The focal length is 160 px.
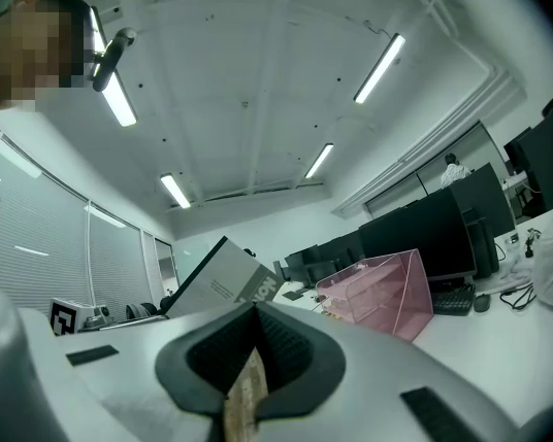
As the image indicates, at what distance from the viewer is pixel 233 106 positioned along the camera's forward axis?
6.508ft

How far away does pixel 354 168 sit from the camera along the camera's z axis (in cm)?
381.9

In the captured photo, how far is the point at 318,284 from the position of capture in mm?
662

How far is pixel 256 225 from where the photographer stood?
13.183 ft

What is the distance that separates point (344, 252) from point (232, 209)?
3.195m

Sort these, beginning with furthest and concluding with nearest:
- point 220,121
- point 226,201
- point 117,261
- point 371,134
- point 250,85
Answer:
point 226,201, point 371,134, point 220,121, point 250,85, point 117,261

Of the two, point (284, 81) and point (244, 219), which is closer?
point (284, 81)

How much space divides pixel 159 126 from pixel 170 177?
884 millimetres

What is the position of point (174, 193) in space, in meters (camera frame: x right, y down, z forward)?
(-1.713, -0.473, 2.291)

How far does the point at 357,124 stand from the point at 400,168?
4.340 ft

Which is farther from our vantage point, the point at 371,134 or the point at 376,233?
the point at 371,134

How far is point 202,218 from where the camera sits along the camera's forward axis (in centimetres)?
375.0

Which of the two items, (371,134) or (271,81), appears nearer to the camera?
(271,81)

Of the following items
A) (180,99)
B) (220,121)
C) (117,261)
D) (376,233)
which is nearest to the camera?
(376,233)

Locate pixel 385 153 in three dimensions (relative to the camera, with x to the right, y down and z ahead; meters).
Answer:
(2.402, -1.457, 2.926)

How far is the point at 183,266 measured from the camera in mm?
3175

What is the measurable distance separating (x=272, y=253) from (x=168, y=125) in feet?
11.138

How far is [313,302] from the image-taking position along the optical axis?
1221mm

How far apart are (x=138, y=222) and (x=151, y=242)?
0.441 meters

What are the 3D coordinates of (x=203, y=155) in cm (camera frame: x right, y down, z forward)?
(-140.0, -129.6, 269.4)

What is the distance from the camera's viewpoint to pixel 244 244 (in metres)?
3.760

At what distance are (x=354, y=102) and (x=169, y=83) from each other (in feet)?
10.055

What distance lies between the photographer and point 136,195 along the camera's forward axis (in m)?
2.156
